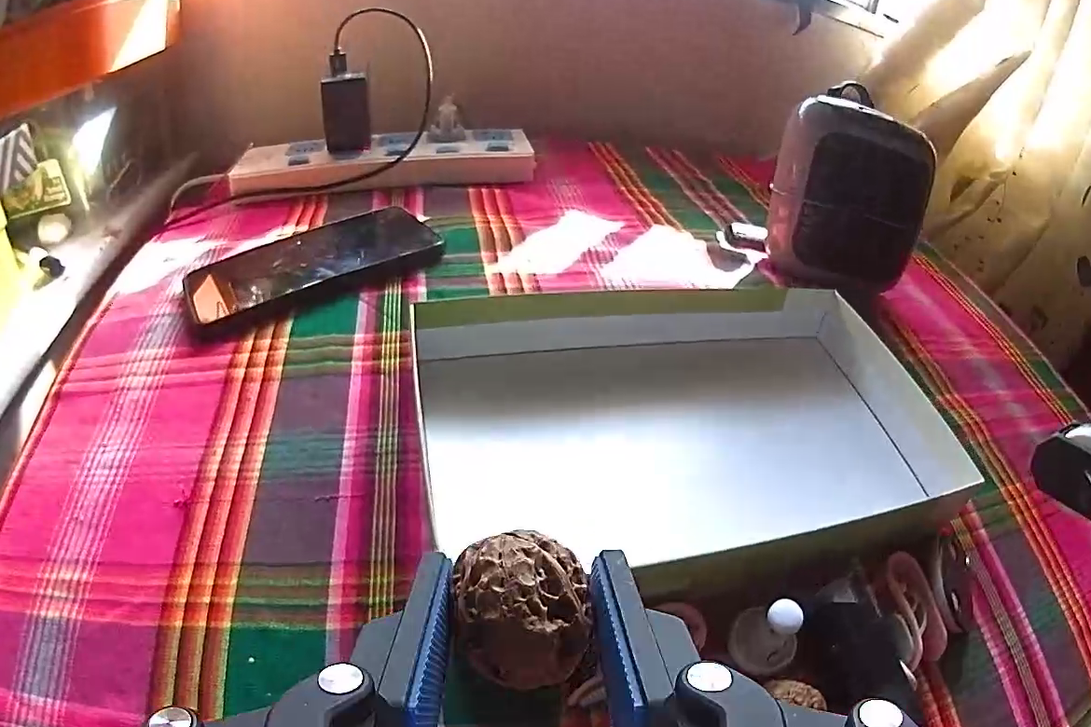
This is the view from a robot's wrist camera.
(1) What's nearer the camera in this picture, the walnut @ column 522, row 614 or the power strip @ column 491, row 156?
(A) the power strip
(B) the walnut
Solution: B
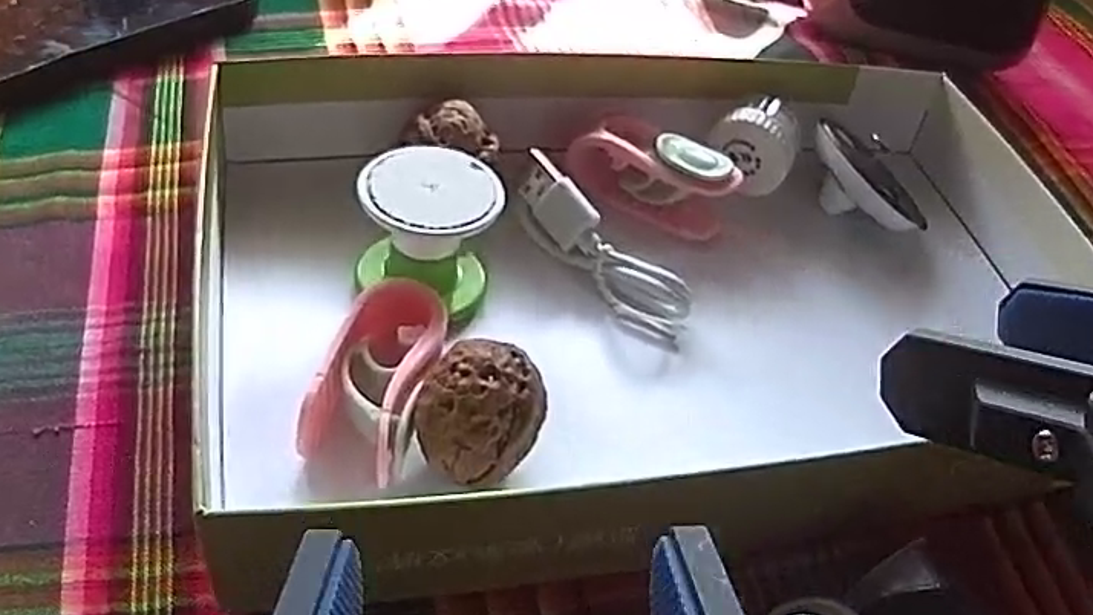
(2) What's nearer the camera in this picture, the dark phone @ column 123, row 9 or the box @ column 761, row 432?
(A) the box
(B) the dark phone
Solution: A
